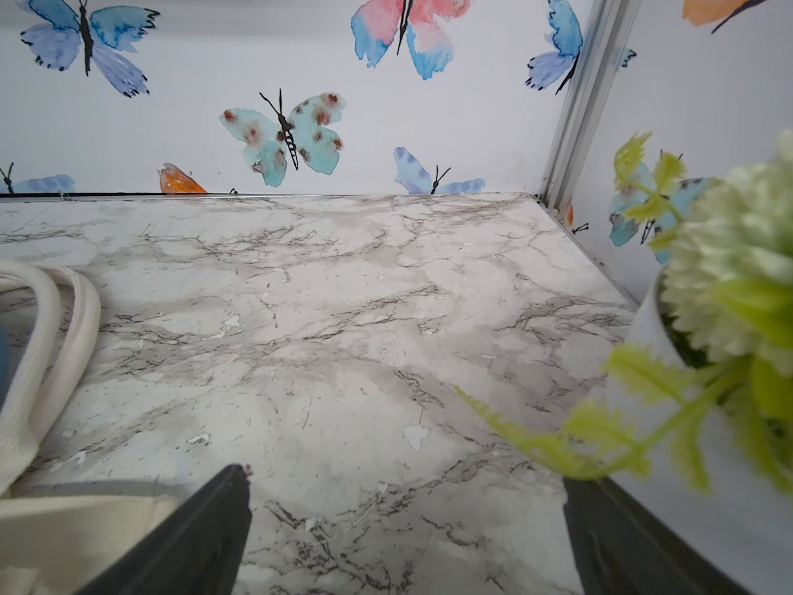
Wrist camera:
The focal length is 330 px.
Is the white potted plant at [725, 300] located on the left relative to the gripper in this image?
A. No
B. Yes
A

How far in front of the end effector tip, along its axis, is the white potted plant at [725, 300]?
0.009 metres

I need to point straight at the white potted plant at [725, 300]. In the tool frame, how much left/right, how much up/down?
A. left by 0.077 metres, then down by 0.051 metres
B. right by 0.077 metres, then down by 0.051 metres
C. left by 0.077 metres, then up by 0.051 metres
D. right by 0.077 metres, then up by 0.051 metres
D

